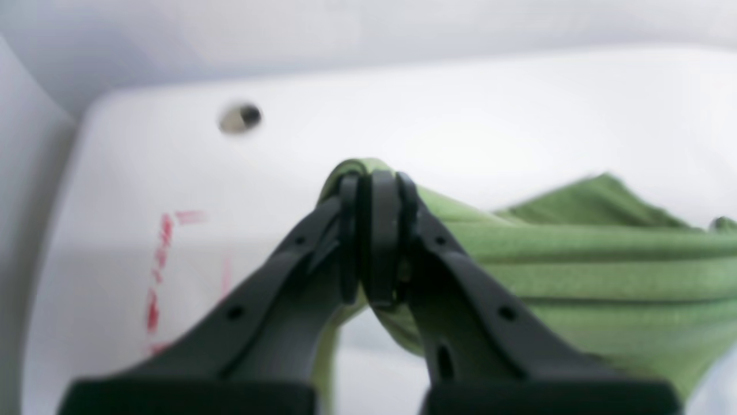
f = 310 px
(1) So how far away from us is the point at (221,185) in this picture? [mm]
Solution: about 410 mm
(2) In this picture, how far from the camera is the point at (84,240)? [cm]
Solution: about 37.5 cm
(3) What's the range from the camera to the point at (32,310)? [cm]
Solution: about 33.6 cm
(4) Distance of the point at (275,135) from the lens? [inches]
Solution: about 17.7 in
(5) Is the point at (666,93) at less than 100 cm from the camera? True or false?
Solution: true
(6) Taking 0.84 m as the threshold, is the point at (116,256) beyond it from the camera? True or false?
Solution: false
